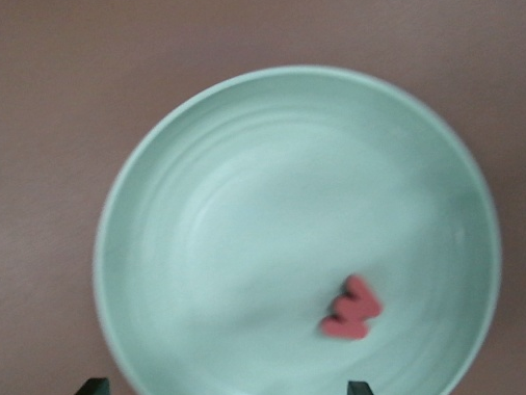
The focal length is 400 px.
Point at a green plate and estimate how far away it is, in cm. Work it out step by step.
Position in the image: (235, 233)
Endpoints: (111, 350), (481, 177)
Apparent size = √((481 − 111)² + (350 − 177)²) = 408 px
Physical size ≈ 19.9 cm
Depth = focal length × physical size ÷ apparent size = 400 × 19.9 ÷ 408 = 19.5 cm
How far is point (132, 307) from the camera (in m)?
0.207
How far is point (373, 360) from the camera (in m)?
0.225
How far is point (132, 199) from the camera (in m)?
0.197
